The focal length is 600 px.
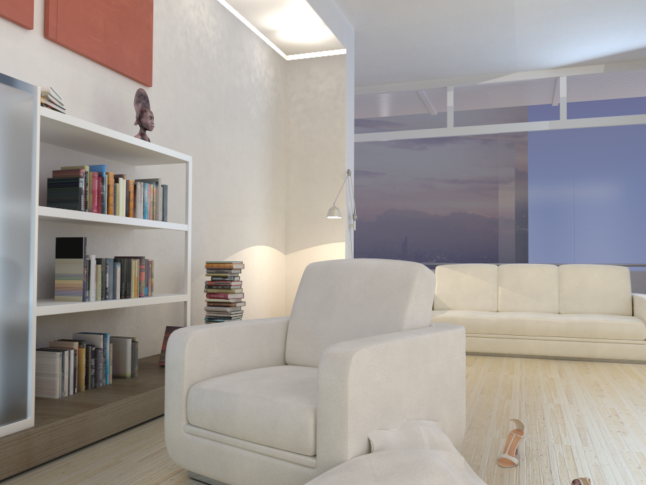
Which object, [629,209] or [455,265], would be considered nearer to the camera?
[455,265]

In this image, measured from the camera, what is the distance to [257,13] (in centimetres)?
578

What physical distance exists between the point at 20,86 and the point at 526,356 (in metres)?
4.64

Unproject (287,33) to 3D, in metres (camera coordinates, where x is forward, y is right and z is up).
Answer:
(6.27, -0.37, 2.17)

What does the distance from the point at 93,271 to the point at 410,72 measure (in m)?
6.47

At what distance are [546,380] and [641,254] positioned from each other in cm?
456

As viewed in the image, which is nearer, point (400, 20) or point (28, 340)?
point (28, 340)

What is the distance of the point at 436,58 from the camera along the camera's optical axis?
26.3 ft

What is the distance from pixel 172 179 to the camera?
4647 mm

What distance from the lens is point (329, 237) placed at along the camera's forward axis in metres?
6.68

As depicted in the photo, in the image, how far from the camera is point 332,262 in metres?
2.76

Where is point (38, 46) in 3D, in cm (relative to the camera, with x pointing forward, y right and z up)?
(337, -160, 110)

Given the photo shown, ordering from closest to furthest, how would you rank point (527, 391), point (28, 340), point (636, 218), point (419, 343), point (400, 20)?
point (419, 343)
point (28, 340)
point (527, 391)
point (400, 20)
point (636, 218)

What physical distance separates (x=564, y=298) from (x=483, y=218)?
9.30 meters

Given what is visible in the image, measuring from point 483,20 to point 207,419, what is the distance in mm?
5963

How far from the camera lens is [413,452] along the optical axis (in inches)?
73.3

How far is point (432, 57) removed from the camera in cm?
800

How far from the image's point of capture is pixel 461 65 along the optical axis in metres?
8.29

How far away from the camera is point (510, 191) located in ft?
28.2

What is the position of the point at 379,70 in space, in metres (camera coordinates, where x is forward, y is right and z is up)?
(8.52, 0.80, 2.42)

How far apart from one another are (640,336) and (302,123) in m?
4.01

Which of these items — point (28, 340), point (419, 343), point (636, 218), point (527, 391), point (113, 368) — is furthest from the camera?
point (636, 218)

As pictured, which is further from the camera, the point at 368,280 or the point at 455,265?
the point at 455,265
